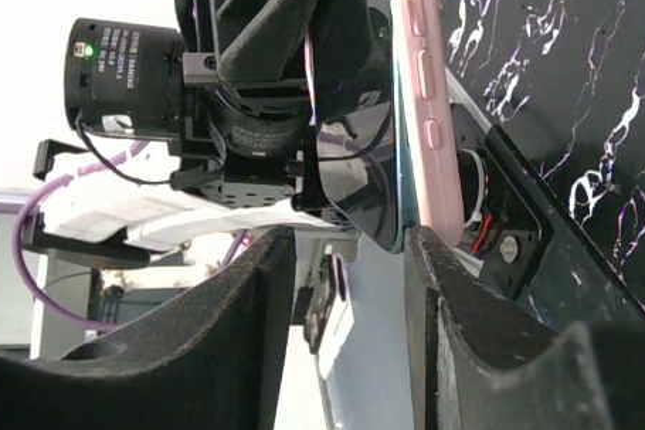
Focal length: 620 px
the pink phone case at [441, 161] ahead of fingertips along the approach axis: 0.021 m
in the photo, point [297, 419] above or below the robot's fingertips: Below
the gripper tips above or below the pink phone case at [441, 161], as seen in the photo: Below
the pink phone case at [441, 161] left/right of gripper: Right
